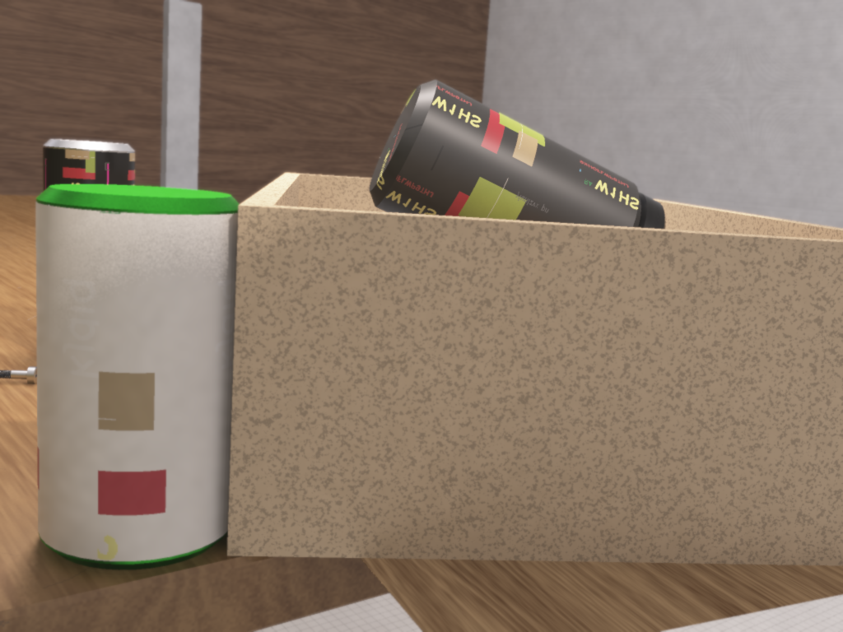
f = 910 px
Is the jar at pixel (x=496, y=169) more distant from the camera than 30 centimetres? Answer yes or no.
yes
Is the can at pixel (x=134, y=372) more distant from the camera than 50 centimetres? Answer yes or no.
no
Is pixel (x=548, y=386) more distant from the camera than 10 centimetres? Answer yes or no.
yes
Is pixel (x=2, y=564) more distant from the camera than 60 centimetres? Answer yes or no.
no
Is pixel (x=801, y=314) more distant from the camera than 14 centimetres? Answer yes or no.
yes
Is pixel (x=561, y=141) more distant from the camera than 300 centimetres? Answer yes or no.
yes
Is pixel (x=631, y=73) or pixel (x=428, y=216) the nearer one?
pixel (x=428, y=216)
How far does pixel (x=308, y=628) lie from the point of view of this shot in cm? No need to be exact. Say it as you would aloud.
two hundred eight centimetres
